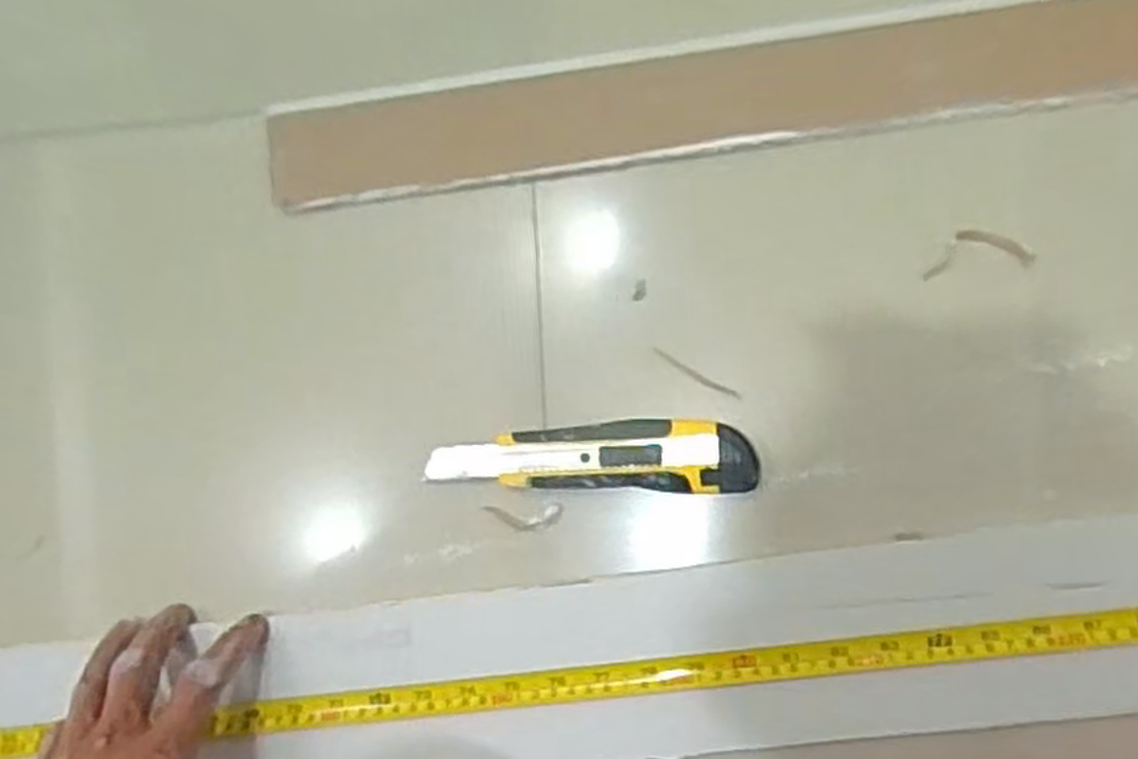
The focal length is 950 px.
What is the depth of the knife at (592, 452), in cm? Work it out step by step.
Opposite edges: (429, 457), (759, 457)
Real size parallel to the image plane ≈ 17.8 cm
Apparent size = 759 - 429 = 330 px
Depth = focal length * real size / apparent size = 950 * 17.8 / 330 = 51.2 cm
